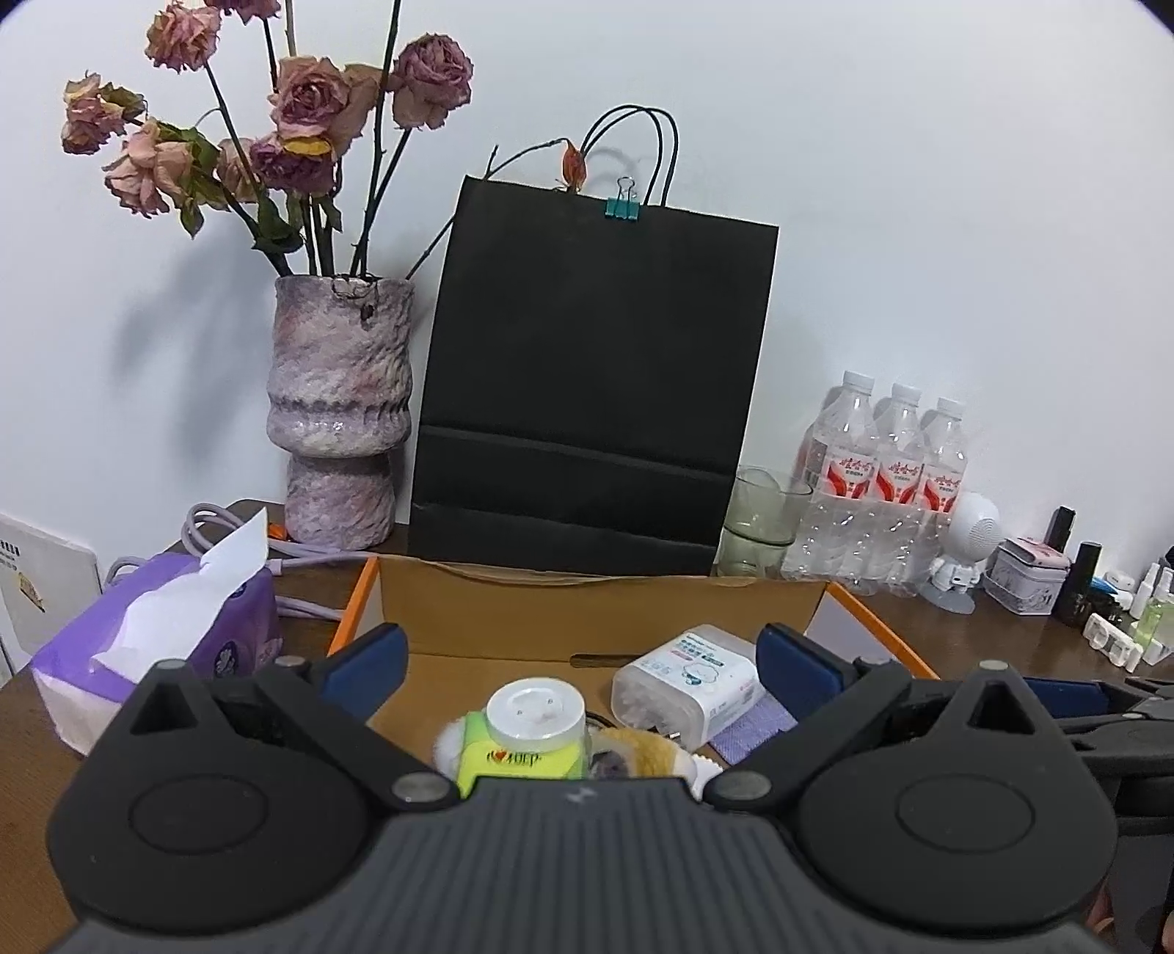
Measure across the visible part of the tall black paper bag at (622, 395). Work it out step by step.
True span: about 24.8 cm
Edges: (427, 363), (748, 416)
Span in pixels = sqrt((748 - 427)^2 + (416 - 363)^2) = 325 px
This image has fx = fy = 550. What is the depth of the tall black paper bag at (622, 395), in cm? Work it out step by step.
Distance from the camera = focal length * true span / span in pixels = 550 * 24.8 / 325 = 42.0 cm
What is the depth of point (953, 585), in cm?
53.8
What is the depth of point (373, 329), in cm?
39.6
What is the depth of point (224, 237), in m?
0.461
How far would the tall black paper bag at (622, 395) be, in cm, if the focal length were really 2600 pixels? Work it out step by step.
Distance from the camera = focal length * true span / span in pixels = 2600 * 24.8 / 325 = 198.4 cm
